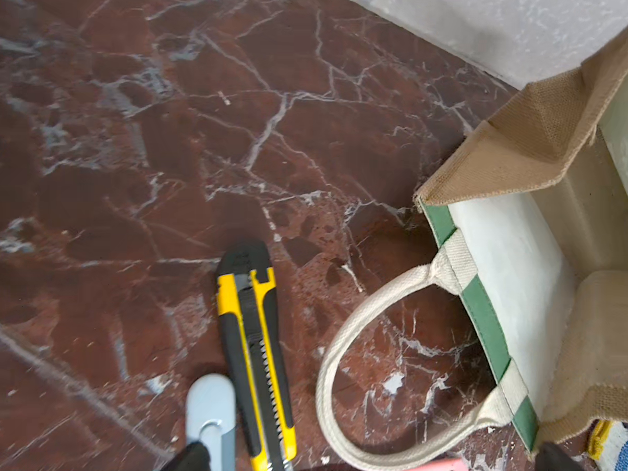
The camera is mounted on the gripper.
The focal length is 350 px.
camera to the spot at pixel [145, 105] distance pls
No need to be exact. 28 cm.
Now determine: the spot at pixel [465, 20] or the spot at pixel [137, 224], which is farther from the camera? The spot at pixel [465, 20].
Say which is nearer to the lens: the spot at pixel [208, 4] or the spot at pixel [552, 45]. The spot at pixel [208, 4].
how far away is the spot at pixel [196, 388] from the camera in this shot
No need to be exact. 23 cm.
